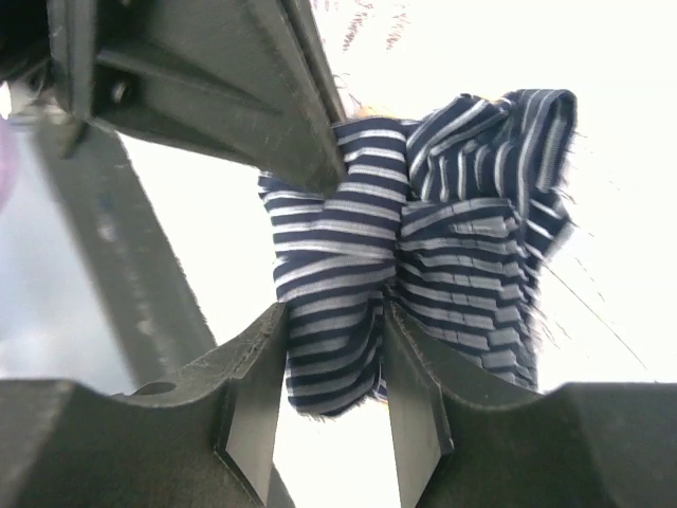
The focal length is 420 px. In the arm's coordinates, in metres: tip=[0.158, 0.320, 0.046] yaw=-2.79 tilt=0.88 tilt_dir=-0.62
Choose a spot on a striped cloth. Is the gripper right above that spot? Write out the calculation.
Striped cloth: pixel (445, 217)
Going straight down, the gripper lands at: (335, 312)
Error right in the image ≈ 0.037 m
Error up in the image ≈ 0.035 m
Image right, in the arm's axes = (cos(yaw), sin(yaw)) = (cos(-2.79), sin(-2.79)) = (-0.939, -0.344)
Image up, in the arm's axes = (-sin(yaw), cos(yaw)) = (0.344, -0.939)
Move = error right * image right + error up * image up = 0.037 * (-0.939, -0.344) + 0.035 * (0.344, -0.939) = (-0.023, -0.046) m
Goal = tip + move = (0.158, 0.320) + (-0.023, -0.046) = (0.135, 0.274) m
Distance to move = sqrt((-0.023)^2 + (-0.046)^2) = 0.051 m
Lined up (within 0.02 m)? 0.051 >= 0.02, so no
